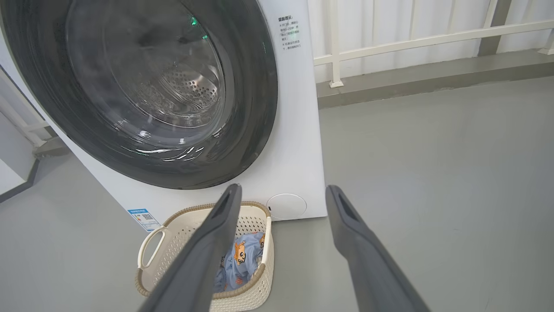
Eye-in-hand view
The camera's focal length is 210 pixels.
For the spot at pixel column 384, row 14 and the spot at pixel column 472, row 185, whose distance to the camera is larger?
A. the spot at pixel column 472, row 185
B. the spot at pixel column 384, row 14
B. the spot at pixel column 384, row 14
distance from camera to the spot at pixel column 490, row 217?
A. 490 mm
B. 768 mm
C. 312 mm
A. 490 mm
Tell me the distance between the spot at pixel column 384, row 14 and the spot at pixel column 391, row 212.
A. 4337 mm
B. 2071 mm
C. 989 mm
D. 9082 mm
C. 989 mm
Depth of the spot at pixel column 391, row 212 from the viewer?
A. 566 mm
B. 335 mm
A. 566 mm
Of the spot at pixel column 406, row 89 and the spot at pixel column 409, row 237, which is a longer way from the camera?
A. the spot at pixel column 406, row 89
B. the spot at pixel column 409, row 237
A. the spot at pixel column 406, row 89
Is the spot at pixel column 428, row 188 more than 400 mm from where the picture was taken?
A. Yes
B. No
A. Yes
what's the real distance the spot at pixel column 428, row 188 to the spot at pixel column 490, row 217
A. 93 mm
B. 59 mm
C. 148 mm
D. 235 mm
C. 148 mm
